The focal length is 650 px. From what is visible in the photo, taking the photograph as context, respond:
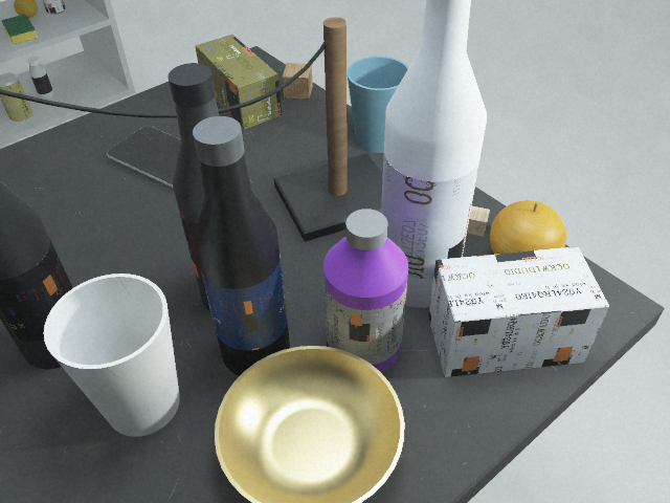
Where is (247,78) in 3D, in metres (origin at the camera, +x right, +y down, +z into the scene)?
(-0.104, -0.206, 0.768)

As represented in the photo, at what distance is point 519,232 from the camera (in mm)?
584

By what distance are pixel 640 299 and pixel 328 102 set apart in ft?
1.125

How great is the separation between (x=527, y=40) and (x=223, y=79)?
166.4 centimetres

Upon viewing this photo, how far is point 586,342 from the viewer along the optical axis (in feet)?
1.736

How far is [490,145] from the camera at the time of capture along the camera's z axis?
176.8 centimetres

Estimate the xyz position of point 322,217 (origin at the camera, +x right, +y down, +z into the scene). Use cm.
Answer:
(-1.2, -3.5, 66.3)

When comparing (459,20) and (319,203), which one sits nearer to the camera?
(459,20)

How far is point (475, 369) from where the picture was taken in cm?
54.0

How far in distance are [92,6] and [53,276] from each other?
5.273 ft

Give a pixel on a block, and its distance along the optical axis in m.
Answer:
[477, 221], 0.649 m

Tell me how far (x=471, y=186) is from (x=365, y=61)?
0.286 meters

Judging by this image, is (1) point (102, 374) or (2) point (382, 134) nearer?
(1) point (102, 374)

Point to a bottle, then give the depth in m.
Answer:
(238,252), 0.443 m

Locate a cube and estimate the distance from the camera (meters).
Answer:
(300, 85), 0.827 meters

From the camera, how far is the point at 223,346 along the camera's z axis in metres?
0.529

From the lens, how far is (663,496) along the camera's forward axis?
1084 mm

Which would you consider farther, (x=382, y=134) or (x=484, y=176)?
(x=484, y=176)

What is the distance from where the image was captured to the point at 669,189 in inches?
64.08

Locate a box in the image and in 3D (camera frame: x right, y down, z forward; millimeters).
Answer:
[514, 310], at (138, 45, 496)

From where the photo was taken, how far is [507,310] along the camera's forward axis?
49.6cm
